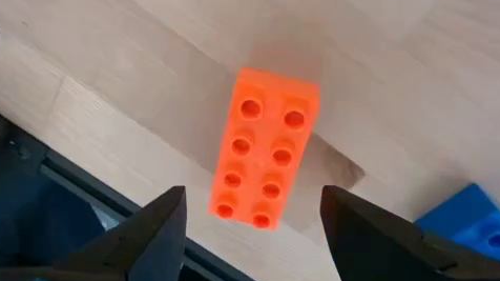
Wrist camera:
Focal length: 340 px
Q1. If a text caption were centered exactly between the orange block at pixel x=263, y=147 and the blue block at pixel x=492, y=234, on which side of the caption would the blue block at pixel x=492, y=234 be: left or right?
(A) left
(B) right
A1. B

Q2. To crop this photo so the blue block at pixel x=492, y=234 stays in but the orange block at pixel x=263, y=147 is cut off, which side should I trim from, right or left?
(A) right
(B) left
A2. B

